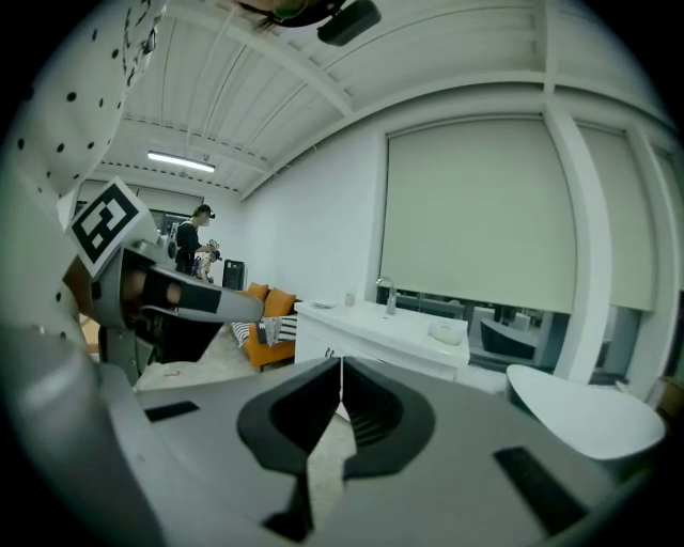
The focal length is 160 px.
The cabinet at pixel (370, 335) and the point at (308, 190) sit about 171.2 centimetres from each other.
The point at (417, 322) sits 92.8 centimetres from the camera.
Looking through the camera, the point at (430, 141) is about 102.3 centimetres away.
